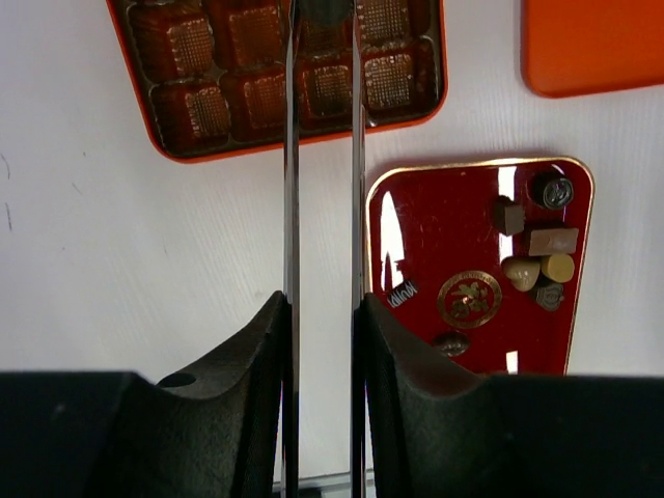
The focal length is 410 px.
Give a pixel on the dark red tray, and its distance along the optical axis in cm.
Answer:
(425,239), 32.6 cm

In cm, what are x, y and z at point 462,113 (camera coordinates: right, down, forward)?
(9.3, -9.9, 29.3)

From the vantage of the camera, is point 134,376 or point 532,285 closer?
point 134,376

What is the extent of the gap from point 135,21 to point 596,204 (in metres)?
0.345

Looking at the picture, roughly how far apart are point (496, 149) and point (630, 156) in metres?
0.101

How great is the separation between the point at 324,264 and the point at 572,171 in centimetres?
19.9

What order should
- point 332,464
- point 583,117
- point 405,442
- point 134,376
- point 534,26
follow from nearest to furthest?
1. point 134,376
2. point 405,442
3. point 534,26
4. point 583,117
5. point 332,464

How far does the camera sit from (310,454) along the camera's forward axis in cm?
41.5

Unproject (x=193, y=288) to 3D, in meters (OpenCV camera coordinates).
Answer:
(-0.119, 0.032, 0.347)

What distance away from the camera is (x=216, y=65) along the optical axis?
0.912ft

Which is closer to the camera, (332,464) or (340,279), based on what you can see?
(340,279)

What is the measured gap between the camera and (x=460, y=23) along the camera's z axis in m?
0.272

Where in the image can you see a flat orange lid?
[591,42]

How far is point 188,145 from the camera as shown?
0.265 m

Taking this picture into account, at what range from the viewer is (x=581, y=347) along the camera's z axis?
36.4 cm

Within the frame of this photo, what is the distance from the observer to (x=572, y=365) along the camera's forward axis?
371 millimetres

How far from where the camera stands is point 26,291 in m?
0.350

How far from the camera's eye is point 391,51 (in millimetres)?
274

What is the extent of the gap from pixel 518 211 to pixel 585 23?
0.131 meters
